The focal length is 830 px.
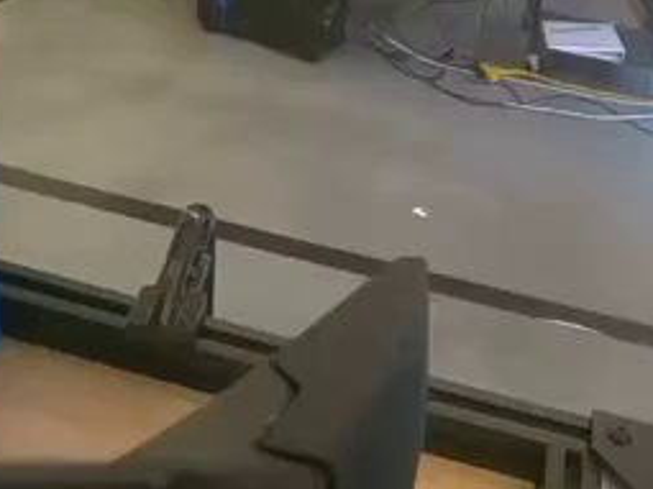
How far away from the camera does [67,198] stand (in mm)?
1925

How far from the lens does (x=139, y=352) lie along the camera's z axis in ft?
0.962

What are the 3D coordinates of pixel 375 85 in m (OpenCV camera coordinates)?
(0.165, -0.522, 2.679)

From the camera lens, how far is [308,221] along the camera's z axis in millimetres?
1976

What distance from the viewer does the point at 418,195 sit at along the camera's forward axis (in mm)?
2127

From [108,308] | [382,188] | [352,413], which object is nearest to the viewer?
[352,413]

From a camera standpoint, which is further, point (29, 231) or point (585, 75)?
point (585, 75)

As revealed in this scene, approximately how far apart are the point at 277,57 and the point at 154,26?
1.422ft

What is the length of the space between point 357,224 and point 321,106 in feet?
2.062

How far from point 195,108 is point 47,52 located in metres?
0.520

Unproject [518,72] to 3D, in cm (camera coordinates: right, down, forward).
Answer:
(68.6, -61.1, 283.6)

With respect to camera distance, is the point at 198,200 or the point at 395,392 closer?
the point at 395,392

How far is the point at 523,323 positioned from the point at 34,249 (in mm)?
1020

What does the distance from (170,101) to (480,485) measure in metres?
2.234

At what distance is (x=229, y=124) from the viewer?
7.622 feet

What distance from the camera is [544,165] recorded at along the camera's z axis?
2.374 m

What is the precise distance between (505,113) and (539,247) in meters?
0.766

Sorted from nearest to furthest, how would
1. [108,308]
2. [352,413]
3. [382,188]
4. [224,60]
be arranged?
[352,413]
[108,308]
[382,188]
[224,60]

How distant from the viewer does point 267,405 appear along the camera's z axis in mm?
69

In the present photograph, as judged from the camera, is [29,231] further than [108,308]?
Yes

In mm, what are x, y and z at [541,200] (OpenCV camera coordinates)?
(591, -119, 2199)

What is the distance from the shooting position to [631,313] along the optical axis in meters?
1.821

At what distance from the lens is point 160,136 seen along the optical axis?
220.4cm
